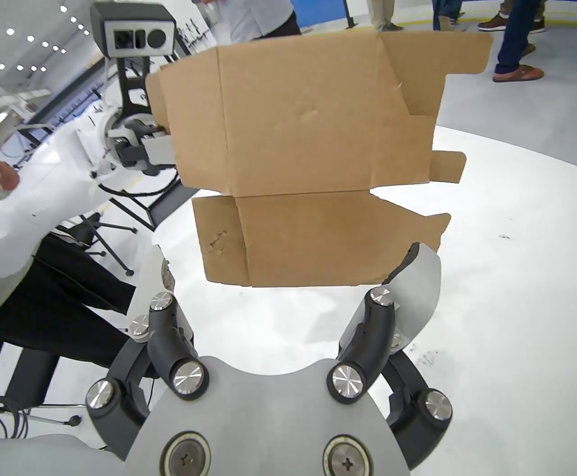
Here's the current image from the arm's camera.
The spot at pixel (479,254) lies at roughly 23.7 centimeters from the camera.
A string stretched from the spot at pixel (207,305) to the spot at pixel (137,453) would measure 35.4 centimeters.
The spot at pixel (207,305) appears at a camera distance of 37.8 centimeters.
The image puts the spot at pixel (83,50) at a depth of 402.5 centimeters.
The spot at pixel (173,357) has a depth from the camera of 6.5 centimeters.
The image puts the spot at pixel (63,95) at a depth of 80.5 centimeters.
